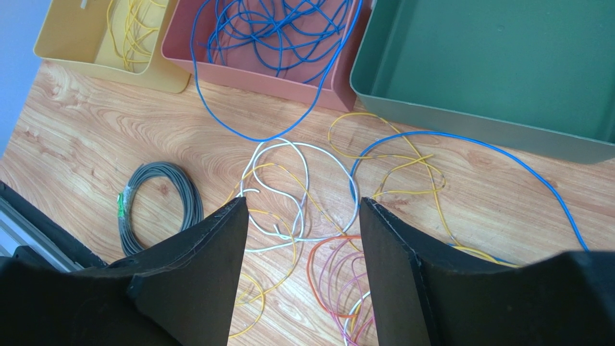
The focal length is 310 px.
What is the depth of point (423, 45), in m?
0.275
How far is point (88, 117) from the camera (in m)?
0.433
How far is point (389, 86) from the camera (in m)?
0.281
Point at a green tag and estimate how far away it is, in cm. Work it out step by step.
Position in the image: (120, 196)
Endpoints: (120, 192), (121, 216)
Size in the image = √((121 − 120)² + (216 − 192)²) = 24 px
Actual size ≈ 2.9 cm
Depth = focal length × actual size ÷ size in the image = 310 × 2.9 ÷ 24 = 37.5 cm
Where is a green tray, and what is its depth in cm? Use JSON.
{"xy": [487, 70], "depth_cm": 25.2}
